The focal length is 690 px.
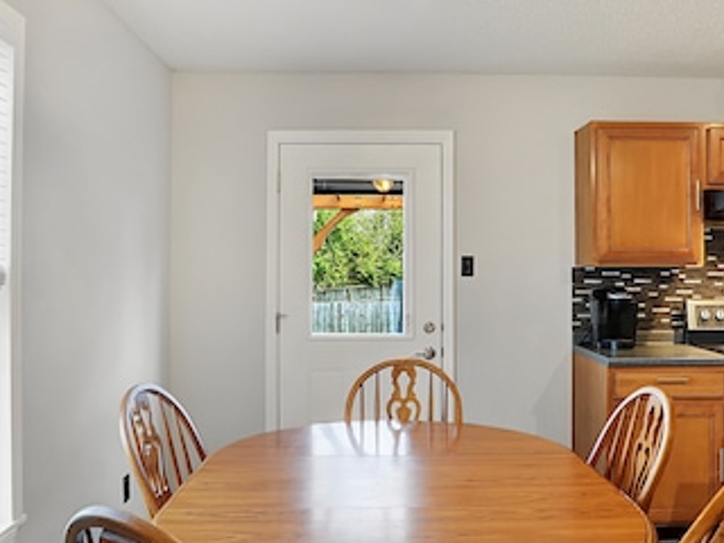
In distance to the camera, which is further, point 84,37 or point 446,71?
point 446,71

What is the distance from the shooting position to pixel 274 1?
279 centimetres

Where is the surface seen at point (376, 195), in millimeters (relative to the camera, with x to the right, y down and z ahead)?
(88, -407, 3713)

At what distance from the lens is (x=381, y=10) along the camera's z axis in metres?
2.85

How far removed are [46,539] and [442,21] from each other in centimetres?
248

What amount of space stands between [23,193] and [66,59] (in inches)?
23.8

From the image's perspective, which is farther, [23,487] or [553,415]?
[553,415]

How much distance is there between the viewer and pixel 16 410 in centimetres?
212

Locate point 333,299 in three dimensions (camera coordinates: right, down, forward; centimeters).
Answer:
(-14, 15, 373)

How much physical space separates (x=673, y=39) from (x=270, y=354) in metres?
2.52

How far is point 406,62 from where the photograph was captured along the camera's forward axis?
356 cm

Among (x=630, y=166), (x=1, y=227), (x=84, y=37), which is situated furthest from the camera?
(x=630, y=166)

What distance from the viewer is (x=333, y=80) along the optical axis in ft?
12.4

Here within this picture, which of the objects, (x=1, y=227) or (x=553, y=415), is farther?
(x=553, y=415)

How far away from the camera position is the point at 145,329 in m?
3.36

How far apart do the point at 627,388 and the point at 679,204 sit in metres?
0.99

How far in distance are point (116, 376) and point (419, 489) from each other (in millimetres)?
1756

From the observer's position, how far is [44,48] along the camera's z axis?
7.77ft

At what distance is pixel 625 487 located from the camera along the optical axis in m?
1.92

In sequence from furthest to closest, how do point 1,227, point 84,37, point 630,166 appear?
point 630,166, point 84,37, point 1,227

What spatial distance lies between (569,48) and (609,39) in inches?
8.0

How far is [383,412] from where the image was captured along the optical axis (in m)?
3.57

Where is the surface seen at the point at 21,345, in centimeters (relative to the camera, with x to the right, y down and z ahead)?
(-103, 22, 217)
